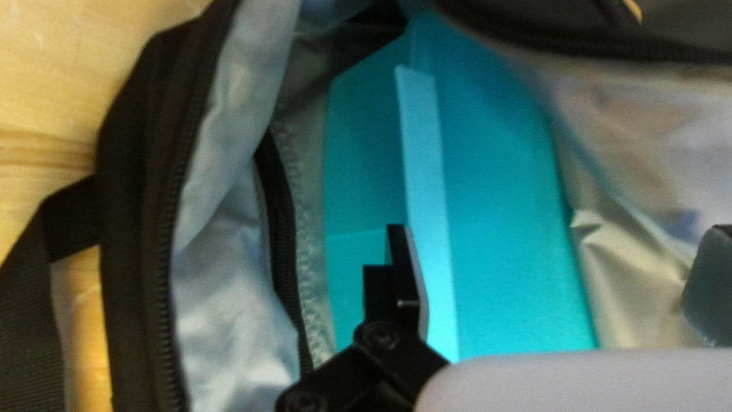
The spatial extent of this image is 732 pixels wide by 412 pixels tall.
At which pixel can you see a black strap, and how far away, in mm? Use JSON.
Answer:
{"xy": [19, 325], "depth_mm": 159}

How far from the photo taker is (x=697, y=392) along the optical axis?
0.07 meters

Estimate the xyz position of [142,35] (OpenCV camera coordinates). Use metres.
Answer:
(-0.096, -0.073, 0.211)

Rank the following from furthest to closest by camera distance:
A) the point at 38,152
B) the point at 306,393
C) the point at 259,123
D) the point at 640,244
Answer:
the point at 640,244
the point at 38,152
the point at 259,123
the point at 306,393

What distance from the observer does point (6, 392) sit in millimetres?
153

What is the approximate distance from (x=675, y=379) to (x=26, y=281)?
0.18 metres

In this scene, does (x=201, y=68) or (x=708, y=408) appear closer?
(x=708, y=408)

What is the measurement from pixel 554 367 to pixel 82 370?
16.9 cm

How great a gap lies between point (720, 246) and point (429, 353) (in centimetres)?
9.5

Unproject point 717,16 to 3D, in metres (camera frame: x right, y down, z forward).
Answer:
(0.429, -0.232, 0.636)

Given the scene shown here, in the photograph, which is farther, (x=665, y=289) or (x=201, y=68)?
(x=665, y=289)

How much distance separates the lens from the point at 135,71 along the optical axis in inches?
7.74

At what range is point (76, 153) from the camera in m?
0.19

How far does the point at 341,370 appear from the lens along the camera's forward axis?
4.05 inches

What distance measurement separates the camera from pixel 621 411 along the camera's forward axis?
0.236 feet

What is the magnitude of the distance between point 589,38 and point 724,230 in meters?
0.06

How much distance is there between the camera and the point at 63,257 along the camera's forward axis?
176 millimetres

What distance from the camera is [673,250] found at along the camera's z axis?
20.3 cm
